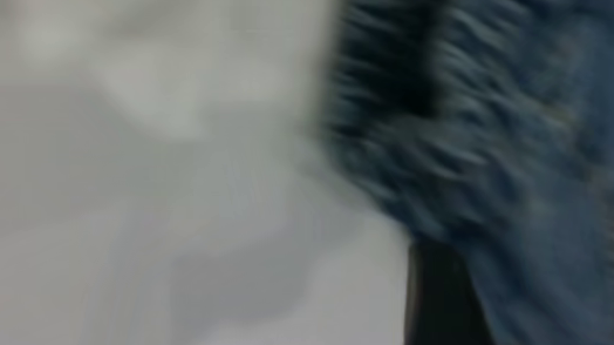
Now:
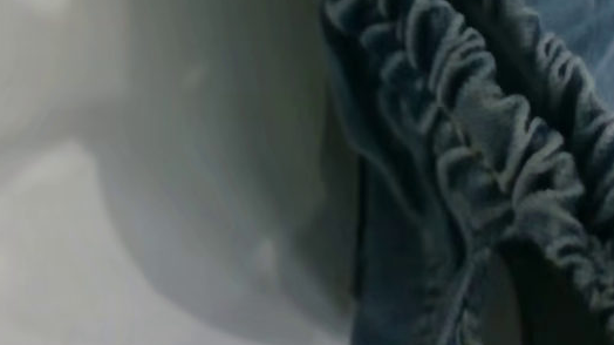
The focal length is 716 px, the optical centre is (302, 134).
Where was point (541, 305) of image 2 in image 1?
on the gripper
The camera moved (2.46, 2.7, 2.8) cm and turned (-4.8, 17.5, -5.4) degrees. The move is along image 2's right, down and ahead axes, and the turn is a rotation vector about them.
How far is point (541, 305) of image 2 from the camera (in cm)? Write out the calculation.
Match in image 1: it moves with the camera, so can't triangulate
Estimated depth ≈ 10.3 cm
